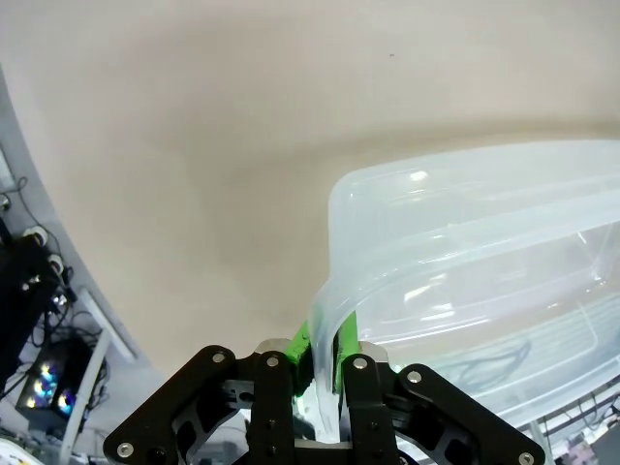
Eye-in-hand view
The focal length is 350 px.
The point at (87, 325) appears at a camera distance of 117.7 cm.
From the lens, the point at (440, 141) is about 21.5 cm away.
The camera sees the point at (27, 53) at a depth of 13.1 cm.
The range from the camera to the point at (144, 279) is 22.4 cm.
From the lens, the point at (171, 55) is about 15.7 cm away.
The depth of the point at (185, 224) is 21.1 cm.
